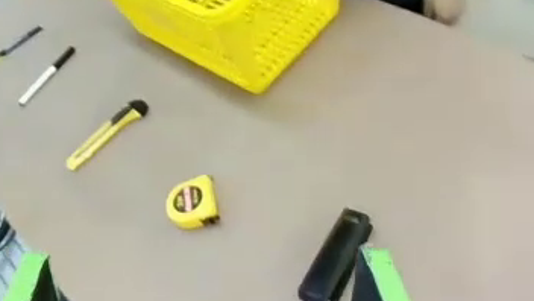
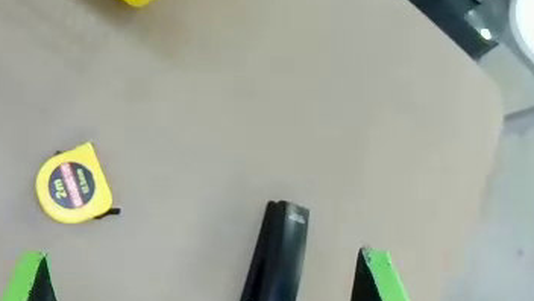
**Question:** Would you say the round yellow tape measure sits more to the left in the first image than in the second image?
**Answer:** no

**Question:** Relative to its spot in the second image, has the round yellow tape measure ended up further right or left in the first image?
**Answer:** right

